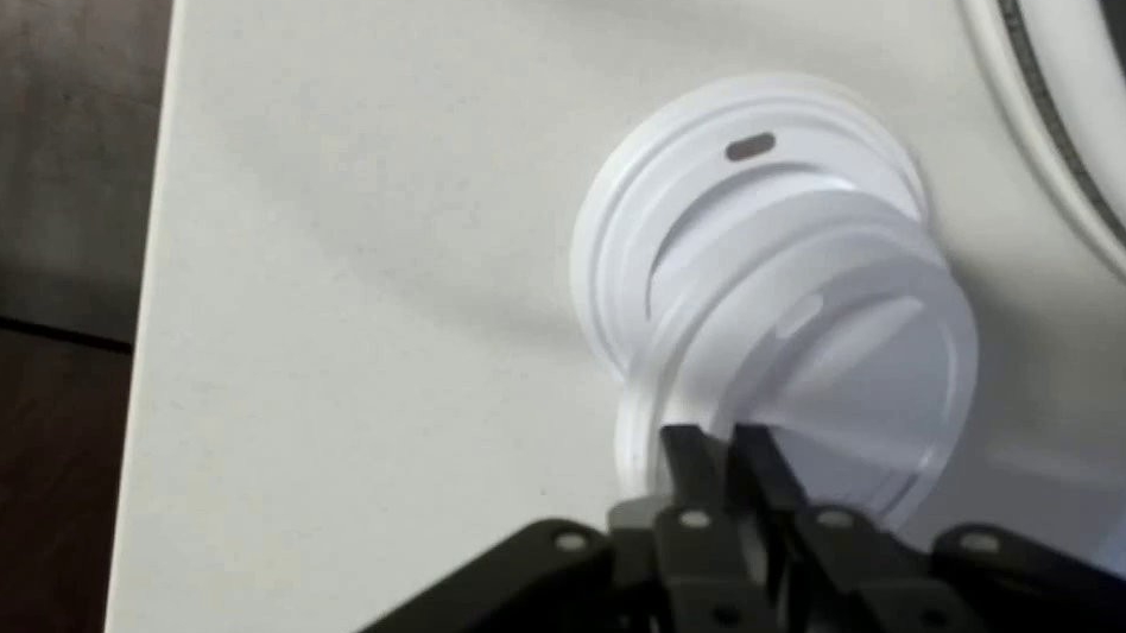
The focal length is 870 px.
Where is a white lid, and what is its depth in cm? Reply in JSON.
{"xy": [861, 379], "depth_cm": 17.2}
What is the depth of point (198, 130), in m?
0.189
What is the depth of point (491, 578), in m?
0.111
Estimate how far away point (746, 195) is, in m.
0.185
